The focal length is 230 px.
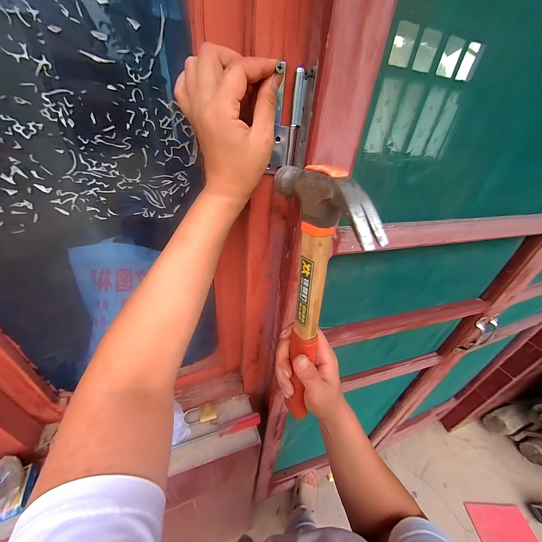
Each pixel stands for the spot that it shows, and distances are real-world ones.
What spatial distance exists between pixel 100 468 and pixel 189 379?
1.172ft

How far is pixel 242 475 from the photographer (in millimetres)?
1062

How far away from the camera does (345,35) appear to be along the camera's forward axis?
17.3 cm

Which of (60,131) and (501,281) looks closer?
(60,131)

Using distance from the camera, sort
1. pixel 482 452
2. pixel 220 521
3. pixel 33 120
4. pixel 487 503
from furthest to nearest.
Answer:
pixel 482 452
pixel 487 503
pixel 220 521
pixel 33 120

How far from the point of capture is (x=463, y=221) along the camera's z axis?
0.370 meters

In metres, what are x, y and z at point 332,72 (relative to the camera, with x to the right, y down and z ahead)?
(0.050, -0.159, 0.185)

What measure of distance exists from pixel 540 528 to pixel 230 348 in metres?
1.986

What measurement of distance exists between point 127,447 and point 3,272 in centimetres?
46.5

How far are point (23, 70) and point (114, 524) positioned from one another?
0.357m

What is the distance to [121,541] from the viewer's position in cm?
14.6

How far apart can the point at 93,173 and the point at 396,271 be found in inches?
17.95

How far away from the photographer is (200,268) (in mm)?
237

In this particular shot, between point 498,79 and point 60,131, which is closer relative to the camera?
point 60,131

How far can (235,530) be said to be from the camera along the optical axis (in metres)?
0.946

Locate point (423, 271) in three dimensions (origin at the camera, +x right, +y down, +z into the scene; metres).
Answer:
(0.288, 0.000, 0.434)

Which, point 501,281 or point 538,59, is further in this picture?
point 501,281

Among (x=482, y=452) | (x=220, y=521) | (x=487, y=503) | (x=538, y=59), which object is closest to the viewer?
(x=538, y=59)

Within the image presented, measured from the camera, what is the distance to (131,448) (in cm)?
18.0

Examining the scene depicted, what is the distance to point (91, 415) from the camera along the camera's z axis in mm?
187

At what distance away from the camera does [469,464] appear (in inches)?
53.60

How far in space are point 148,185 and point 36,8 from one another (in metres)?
0.147

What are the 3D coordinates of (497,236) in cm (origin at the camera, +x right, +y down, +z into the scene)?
(42.2, -6.4, 42.9)
